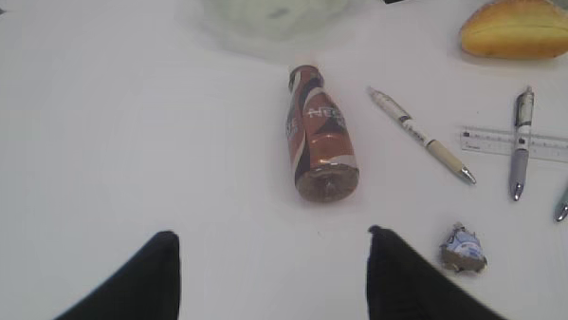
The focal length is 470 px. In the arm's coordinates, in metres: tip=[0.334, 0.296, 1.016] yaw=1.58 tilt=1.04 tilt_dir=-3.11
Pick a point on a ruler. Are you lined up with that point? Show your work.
Ruler: at (476, 139)
Spot straight below the gripper: below the image
Error right in the image ≈ 0.193 m
Error up in the image ≈ 0.242 m
Image right, in the arm's axes = (cos(yaw), sin(yaw)) = (cos(1.58), sin(1.58)) = (-0.009, 1.000)
Image up, in the arm's axes = (-sin(yaw), cos(yaw)) = (-1.000, -0.009)
Move = error right · image right + error up · image up = 0.193 · (-0.009, 1.000) + 0.242 · (-1.000, -0.009) = (-0.244, 0.191) m
Target = tip + move = (0.334, 0.296) + (-0.244, 0.191) = (0.090, 0.487) m
Distance to move = √((-0.244)² + 0.191²) = 0.310 m
Lined up (within 0.02 m)? 0.310 ≥ 0.02, so no
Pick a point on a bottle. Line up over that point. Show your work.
Bottle: at (324, 165)
Spot straight below the gripper: below the image
Error right in the image ≈ 0.038 m
Error up in the image ≈ 0.175 m
Image right, in the arm's axes = (cos(yaw), sin(yaw)) = (cos(1.58), sin(1.58)) = (-0.009, 1.000)
Image up, in the arm's axes = (-sin(yaw), cos(yaw)) = (-1.000, -0.009)
Move = error right · image right + error up · image up = 0.038 · (-0.009, 1.000) + 0.175 · (-1.000, -0.009) = (-0.175, 0.036) m
Target = tip + move = (0.334, 0.296) + (-0.175, 0.036) = (0.159, 0.332) m
Distance to move = √((-0.175)² + 0.036²) = 0.179 m
Lined up to begin with (within 0.02 m)? 0.179 ≥ 0.02, so no
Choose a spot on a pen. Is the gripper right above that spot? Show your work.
Pen: at (381, 99)
Spot straight below the gripper: below the image
Error right in the image ≈ 0.108 m
Error up in the image ≈ 0.295 m
Image right, in the arm's axes = (cos(yaw), sin(yaw)) = (cos(1.58), sin(1.58)) = (-0.009, 1.000)
Image up, in the arm's axes = (-sin(yaw), cos(yaw)) = (-1.000, -0.009)
Move = error right · image right + error up · image up = 0.108 · (-0.009, 1.000) + 0.295 · (-1.000, -0.009) = (-0.296, 0.105) m
Target = tip + move = (0.334, 0.296) + (-0.296, 0.105) = (0.038, 0.401) m
Distance to move = √((-0.296)² + 0.105²) = 0.314 m
Lined up (within 0.02 m)? 0.314 ≥ 0.02, so no
